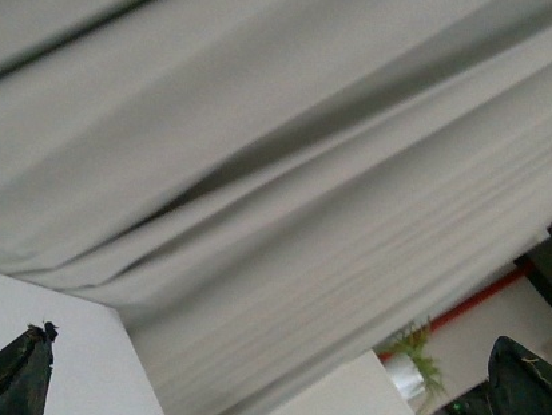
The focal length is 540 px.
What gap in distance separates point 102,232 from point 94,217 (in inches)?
1.72

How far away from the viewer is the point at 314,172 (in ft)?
2.630

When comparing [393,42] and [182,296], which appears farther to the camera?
[182,296]

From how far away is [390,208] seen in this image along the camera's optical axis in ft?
3.301

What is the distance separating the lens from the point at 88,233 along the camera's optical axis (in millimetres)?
655

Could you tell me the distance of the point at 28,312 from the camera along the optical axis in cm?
68.9

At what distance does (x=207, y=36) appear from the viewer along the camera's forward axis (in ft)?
1.507

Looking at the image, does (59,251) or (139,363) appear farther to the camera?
(139,363)

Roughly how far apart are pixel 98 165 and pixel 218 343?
2.070 feet

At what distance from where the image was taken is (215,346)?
1.093m

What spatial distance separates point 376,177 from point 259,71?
489mm

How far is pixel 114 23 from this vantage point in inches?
15.63

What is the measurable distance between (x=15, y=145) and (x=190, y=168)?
0.222 metres

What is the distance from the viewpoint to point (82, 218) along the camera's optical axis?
0.619 m

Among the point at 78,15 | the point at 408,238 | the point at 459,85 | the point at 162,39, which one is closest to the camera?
the point at 78,15

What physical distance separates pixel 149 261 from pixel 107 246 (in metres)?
0.114

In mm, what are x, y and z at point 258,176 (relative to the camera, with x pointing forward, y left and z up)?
(720, 25, 42)

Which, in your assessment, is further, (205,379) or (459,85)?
(205,379)

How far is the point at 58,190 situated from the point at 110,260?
0.206 metres

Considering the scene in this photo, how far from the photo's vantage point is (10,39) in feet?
1.182

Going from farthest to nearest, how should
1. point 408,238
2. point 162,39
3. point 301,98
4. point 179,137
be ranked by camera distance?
point 408,238 → point 301,98 → point 179,137 → point 162,39

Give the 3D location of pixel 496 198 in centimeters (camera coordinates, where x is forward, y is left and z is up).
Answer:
(137.2, -53.6, 2.0)

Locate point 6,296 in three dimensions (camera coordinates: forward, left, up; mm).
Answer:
(655, 350, -115)
